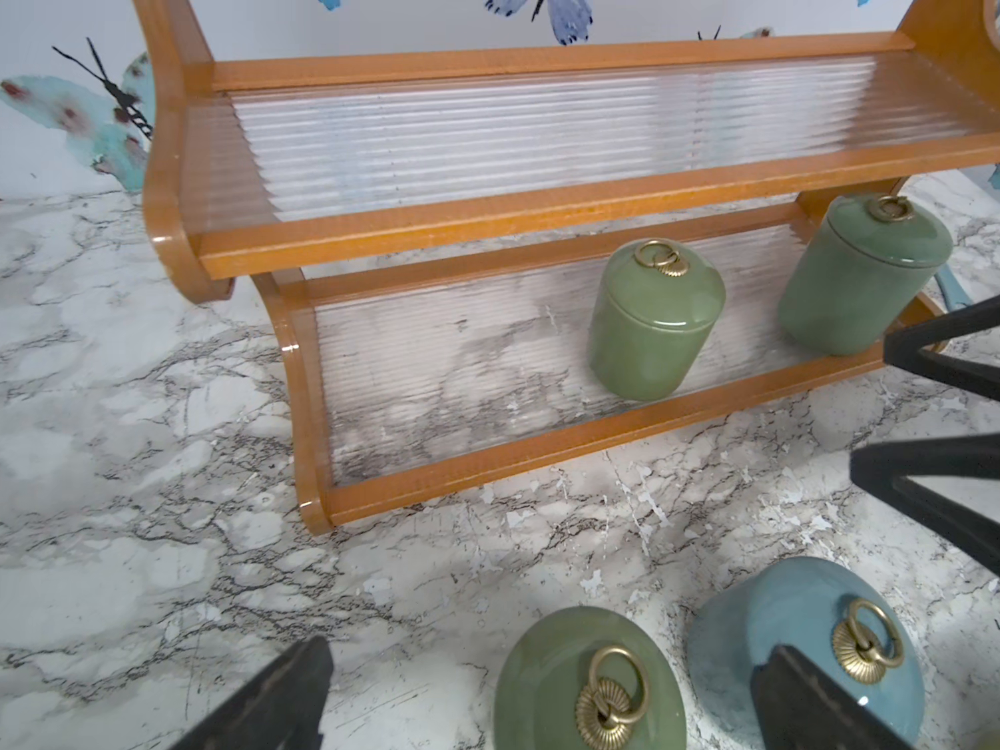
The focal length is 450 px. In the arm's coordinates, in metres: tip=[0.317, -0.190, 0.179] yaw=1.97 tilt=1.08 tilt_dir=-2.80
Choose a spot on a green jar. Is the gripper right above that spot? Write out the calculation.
Green jar: at (590, 699)
Where the gripper would land: (510, 696)
Offset right in the picture ~ 0.027 m
Offset up in the picture ~ -0.002 m
Picture right, in the arm's axes = (cos(yaw), sin(yaw)) = (cos(1.97), sin(1.97)) = (-0.389, 0.921)
Picture up, in the arm's axes = (-sin(yaw), cos(yaw)) = (-0.921, -0.389)
Move = offset right * picture right + offset up * picture up = 0.027 * (-0.389, 0.921) + (-0.002) * (-0.921, -0.389) = (-0.009, 0.026) m
New position = tip + move = (0.317, -0.190) + (-0.009, 0.026) = (0.308, -0.164) m
Length of the move = sqrt((-0.009)**2 + 0.026**2) = 0.028 m
Lined up (within 0.02 m)? 0.028 >= 0.02, so no
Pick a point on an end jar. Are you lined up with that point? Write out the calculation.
End jar: at (859, 276)
Where the gripper would land: (510, 696)
Offset right in the picture ~ 0.224 m
Offset up in the picture ~ 0.226 m
Picture right, in the arm's axes = (cos(yaw), sin(yaw)) = (cos(1.97), sin(1.97)) = (-0.389, 0.921)
Picture up, in the arm's axes = (-sin(yaw), cos(yaw)) = (-0.921, -0.389)
Move = offset right * picture right + offset up * picture up = 0.224 * (-0.389, 0.921) + 0.226 * (-0.921, -0.389) = (-0.295, 0.118) m
New position = tip + move = (0.317, -0.190) + (-0.295, 0.118) = (0.022, -0.072) m
Length of the move = sqrt((-0.295)**2 + 0.118**2) = 0.318 m
Lined up (within 0.02 m)? 0.318 >= 0.02, so no
